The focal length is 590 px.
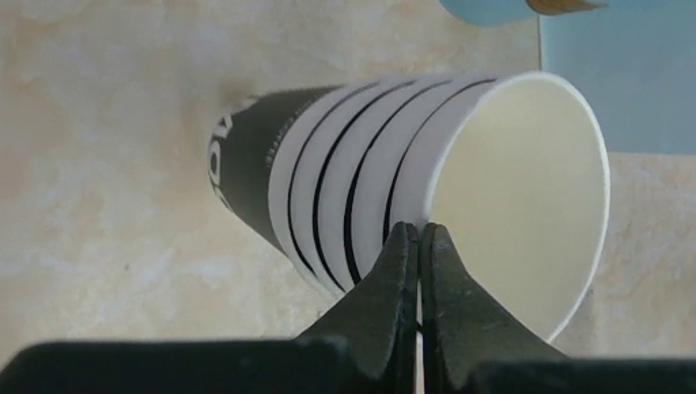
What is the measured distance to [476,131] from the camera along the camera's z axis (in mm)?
206

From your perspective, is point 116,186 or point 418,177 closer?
point 418,177

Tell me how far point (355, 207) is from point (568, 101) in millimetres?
75

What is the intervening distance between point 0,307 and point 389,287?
26.6 cm

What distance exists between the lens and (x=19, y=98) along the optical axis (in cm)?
29.6

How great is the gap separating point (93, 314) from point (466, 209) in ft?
0.691

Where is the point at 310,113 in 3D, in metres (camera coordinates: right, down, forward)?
(-0.012, -0.029, 0.206)

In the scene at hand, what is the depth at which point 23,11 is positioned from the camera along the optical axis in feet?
0.958

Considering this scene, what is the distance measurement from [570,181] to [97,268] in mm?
243

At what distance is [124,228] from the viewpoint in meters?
0.324

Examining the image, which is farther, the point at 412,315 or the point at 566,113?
the point at 566,113

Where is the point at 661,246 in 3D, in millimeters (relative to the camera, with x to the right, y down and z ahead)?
(309, 50, 548)

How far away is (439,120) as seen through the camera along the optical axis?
15.2 cm

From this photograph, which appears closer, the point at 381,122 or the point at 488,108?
the point at 381,122

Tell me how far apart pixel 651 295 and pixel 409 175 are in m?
0.500

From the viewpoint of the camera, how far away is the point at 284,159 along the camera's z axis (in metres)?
0.202

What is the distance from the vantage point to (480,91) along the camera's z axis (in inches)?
6.09

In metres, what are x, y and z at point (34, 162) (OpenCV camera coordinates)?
(-0.150, -0.017, 0.302)

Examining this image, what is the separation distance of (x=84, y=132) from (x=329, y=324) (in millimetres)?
262

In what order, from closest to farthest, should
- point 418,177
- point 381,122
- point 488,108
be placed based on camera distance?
point 418,177
point 381,122
point 488,108

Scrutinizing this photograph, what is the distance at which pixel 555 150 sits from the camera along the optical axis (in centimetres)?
19.5

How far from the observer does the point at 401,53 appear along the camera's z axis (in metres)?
0.389

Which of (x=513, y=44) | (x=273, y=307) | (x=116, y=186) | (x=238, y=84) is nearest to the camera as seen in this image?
(x=116, y=186)
